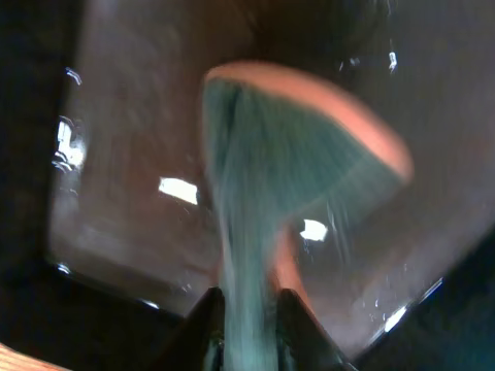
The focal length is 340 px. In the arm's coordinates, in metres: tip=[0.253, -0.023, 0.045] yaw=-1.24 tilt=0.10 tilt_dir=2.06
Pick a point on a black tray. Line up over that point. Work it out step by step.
Black tray: at (126, 123)
Spot straight below the gripper: (260, 212)
Gap right in the picture ~ -0.052 m
Gap up in the picture ~ 0.037 m
Picture right, in the arm's axes = (cos(yaw), sin(yaw)) = (cos(-1.24), sin(-1.24)) = (0.325, -0.946)
Picture up, in the arm's axes = (-sin(yaw), cos(yaw)) = (0.946, 0.325)
Move = gap right * picture right + gap up * picture up = -0.052 * (0.325, -0.946) + 0.037 * (0.946, 0.325) = (0.018, 0.061) m
New position = tip + move = (0.253, -0.023) + (0.018, 0.061) = (0.271, 0.038) m
Distance to move = sqrt(0.018**2 + 0.061**2) = 0.064 m
Lined up to begin with (within 0.02 m)? 0.064 >= 0.02, so no
